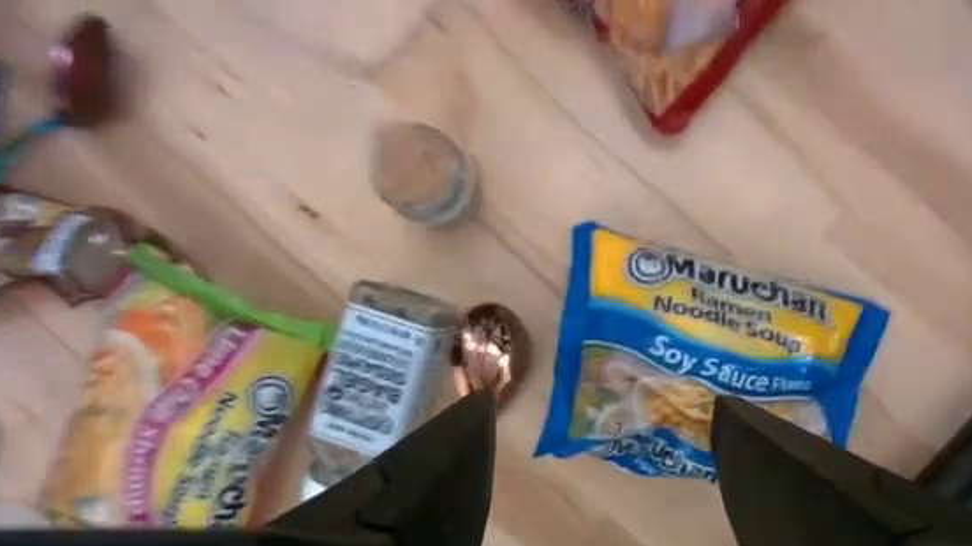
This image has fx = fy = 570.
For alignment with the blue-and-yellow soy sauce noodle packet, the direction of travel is right.
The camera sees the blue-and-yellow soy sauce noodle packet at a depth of 23.6 cm.
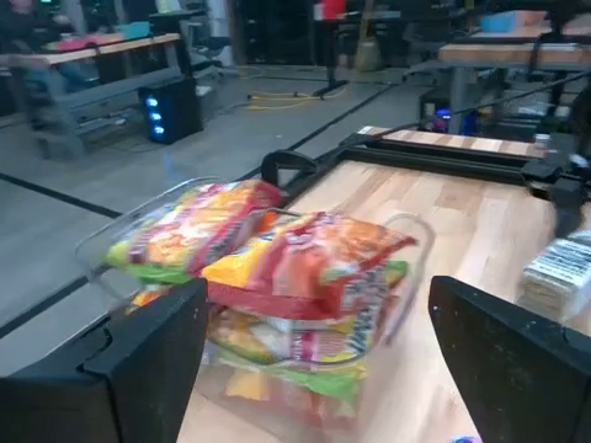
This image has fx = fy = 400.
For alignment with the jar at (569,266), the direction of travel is right.
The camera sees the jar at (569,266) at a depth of 34.4 cm.
